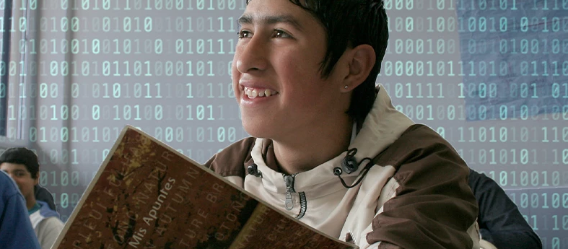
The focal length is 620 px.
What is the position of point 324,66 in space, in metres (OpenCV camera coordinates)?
(0.06, -0.08, 0.86)

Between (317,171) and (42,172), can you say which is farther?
(42,172)

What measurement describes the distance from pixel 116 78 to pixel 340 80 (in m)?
2.77

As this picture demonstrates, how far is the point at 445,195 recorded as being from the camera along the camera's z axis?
2.24 feet

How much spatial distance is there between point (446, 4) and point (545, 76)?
55 centimetres

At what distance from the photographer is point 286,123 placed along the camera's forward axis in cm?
84

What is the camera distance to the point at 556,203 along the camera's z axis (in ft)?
9.11

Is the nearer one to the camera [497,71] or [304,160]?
[304,160]

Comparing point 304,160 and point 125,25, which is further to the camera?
point 125,25

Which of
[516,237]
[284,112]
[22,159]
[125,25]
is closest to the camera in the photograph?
[284,112]

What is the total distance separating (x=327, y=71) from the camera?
0.86 metres

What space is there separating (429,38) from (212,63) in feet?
3.73

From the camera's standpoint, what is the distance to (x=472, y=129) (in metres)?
2.90

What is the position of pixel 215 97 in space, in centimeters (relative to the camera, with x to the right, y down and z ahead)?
(-37, -15, 332)

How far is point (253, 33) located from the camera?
0.88 meters

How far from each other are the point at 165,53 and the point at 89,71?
0.48 metres

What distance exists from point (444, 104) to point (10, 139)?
7.61ft

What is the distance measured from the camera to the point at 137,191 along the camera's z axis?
0.46 metres

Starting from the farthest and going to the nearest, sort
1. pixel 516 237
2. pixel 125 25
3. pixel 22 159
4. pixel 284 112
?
pixel 125 25 → pixel 22 159 → pixel 516 237 → pixel 284 112

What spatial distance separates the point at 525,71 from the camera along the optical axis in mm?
2877

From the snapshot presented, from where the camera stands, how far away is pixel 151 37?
11.3ft

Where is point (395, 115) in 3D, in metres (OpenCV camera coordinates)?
(0.15, -0.01, 0.88)

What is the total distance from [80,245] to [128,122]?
3.08 metres
